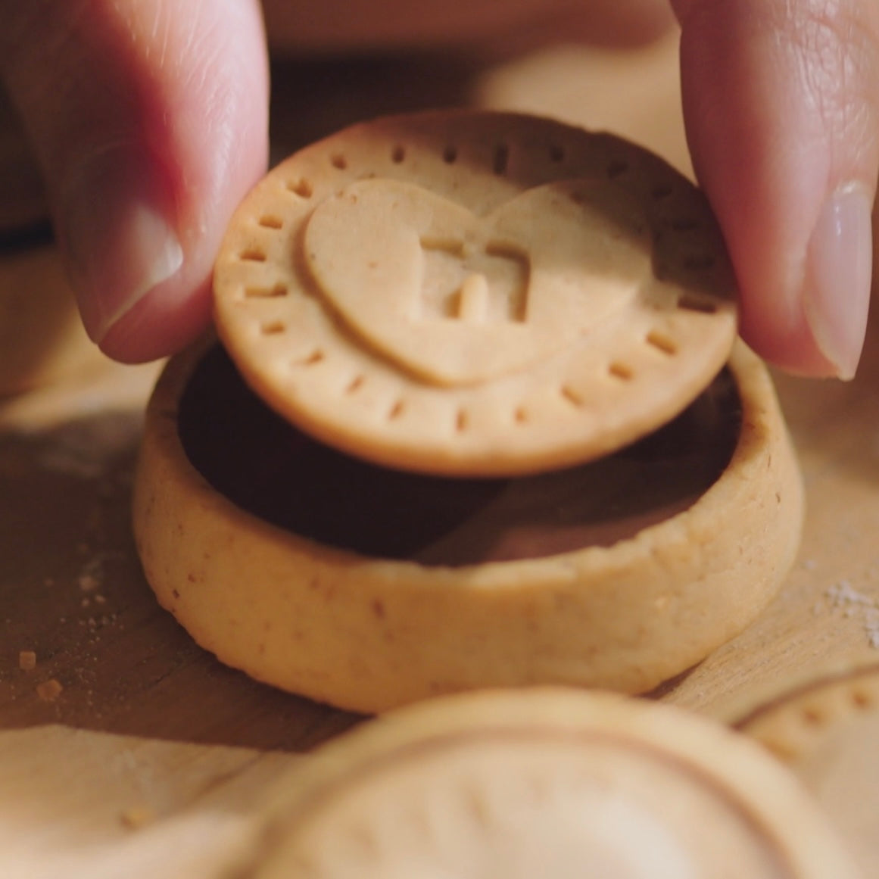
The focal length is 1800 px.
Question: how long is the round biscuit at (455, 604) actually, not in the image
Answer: 5 cm

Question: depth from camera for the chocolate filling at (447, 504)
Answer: 14 cm

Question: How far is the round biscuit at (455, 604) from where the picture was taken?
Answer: 13 cm

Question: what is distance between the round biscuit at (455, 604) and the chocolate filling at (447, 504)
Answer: 1 cm

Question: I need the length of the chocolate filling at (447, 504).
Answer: 4 cm

